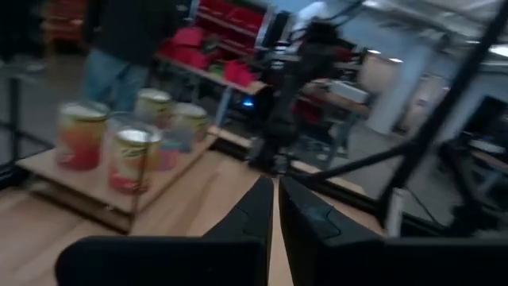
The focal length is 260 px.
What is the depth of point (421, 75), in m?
4.96
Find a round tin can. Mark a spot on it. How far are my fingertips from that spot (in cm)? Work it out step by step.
Where the fingertips would meet: pixel (279, 190), depth ≈ 11.0 cm
Round tin can: pixel (193, 114), depth ≈ 56.1 cm
Forward = object depth - fingertip depth = 56.1 - 11.0 = 45.1 cm
Right of the fingertips ≈ -14.6 cm
Down from the fingertips ≈ -8.8 cm
Distance = √(forward² + right² + down²) = √(45.1² + (-14.6)² + (-8.8)²) = 48.2 cm
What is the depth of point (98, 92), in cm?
207.4
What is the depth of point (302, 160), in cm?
260.2
